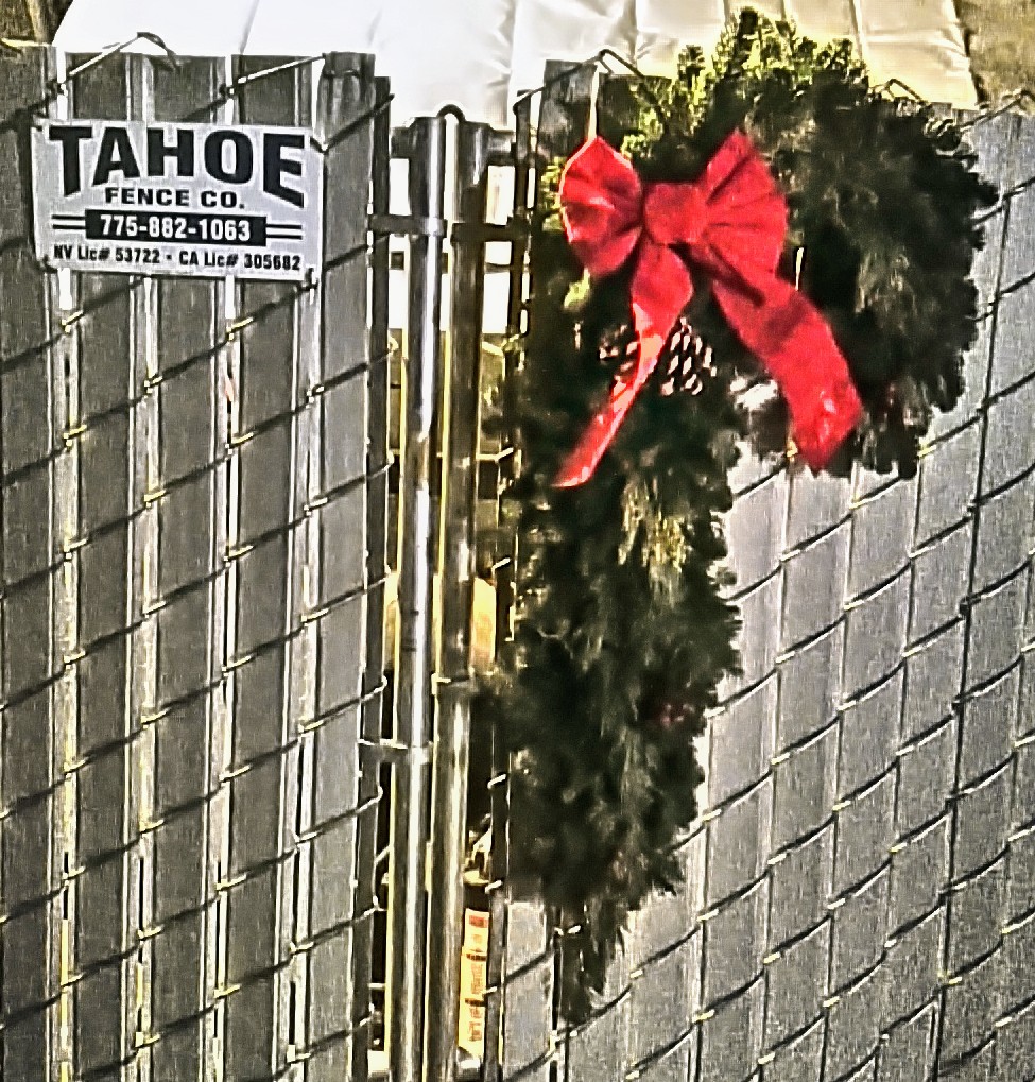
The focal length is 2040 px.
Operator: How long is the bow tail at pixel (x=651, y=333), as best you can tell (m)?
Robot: About 0.264 m.
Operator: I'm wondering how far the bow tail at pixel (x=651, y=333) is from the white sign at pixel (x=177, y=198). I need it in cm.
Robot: About 52.4 cm.
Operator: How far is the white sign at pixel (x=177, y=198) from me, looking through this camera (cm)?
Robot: About 216.2 cm.
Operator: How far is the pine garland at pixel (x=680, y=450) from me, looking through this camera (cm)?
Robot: About 214.4 cm.
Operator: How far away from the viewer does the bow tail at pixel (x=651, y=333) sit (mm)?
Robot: About 2103 mm.
